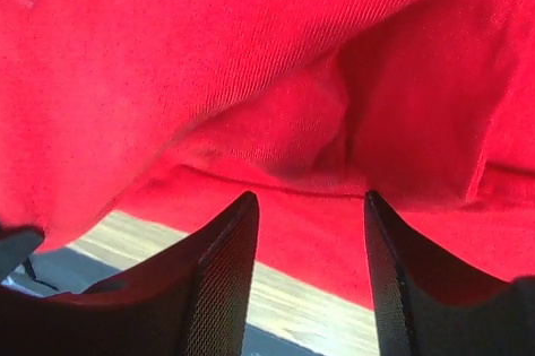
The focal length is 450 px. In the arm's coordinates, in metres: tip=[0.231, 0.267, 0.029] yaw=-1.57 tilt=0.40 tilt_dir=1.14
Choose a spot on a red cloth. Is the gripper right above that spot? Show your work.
Red cloth: pixel (450, 41)
Where the gripper would land: (314, 189)
Offset right in the picture: about 0.036 m
Offset up in the picture: about 0.060 m
Picture right, in the arm's axes = (cos(yaw), sin(yaw)) = (cos(-1.57), sin(-1.57)) = (0.001, -1.000)
Picture up, in the arm's axes = (-sin(yaw), cos(yaw)) = (1.000, 0.001)
Move = offset right * picture right + offset up * picture up = 0.036 * (0.001, -1.000) + 0.060 * (1.000, 0.001) = (0.060, -0.036) m
Target = tip + move = (0.231, 0.267) + (0.060, -0.036) = (0.291, 0.231) m
Length of the move = sqrt(0.060^2 + (-0.036)^2) = 0.070 m
Lined up (within 0.02 m)? 0.070 >= 0.02, so no
